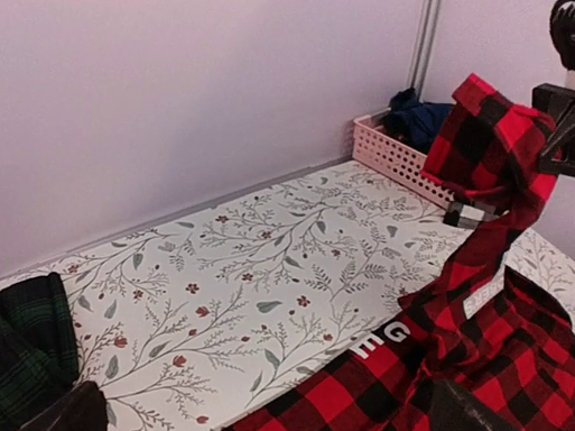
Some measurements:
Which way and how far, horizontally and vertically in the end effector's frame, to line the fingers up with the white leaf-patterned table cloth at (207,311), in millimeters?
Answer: left: 74 millimetres, down: 214 millimetres
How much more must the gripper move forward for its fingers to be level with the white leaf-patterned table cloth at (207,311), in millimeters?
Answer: 294 millimetres
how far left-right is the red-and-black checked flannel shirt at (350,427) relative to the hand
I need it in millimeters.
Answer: right: 82 millimetres
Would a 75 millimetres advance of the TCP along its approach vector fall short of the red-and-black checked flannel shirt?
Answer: yes
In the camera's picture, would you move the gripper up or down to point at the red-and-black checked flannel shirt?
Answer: down
